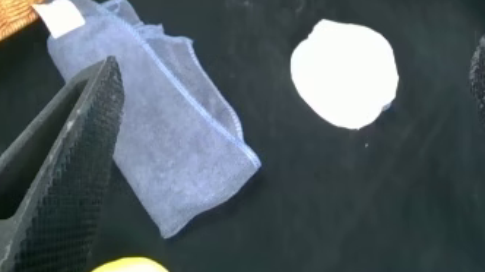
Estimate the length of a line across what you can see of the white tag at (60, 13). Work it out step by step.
Actual size ≈ 2.5 cm
Endpoints: (44, 22), (75, 6)
Apparent size = sqrt((75 - 44)^2 + (22 - 6)^2) = 35 px
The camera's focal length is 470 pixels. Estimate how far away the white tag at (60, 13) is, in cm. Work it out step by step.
Depth = focal length * actual size / apparent size = 470 * 2.5 / 35 = 33.6 cm
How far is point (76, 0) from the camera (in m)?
0.381
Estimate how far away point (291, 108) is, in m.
0.429
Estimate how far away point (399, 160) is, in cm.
44.8
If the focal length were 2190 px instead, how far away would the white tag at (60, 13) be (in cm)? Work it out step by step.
Depth = focal length * actual size / apparent size = 2190 * 2.5 / 35 = 156.4 cm
